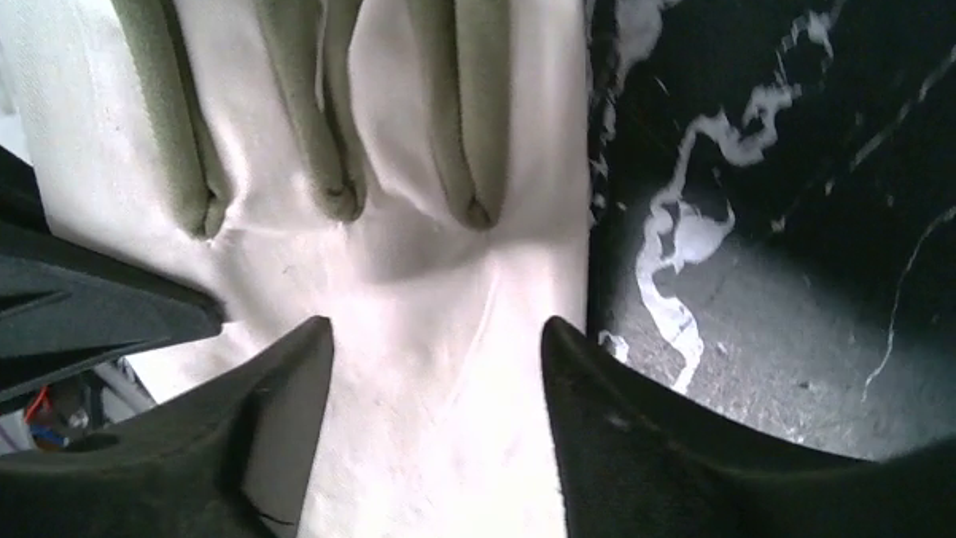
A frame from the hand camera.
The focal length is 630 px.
Distance from the claw tips to the glove @ (290, 120) is estimated at 6 cm.
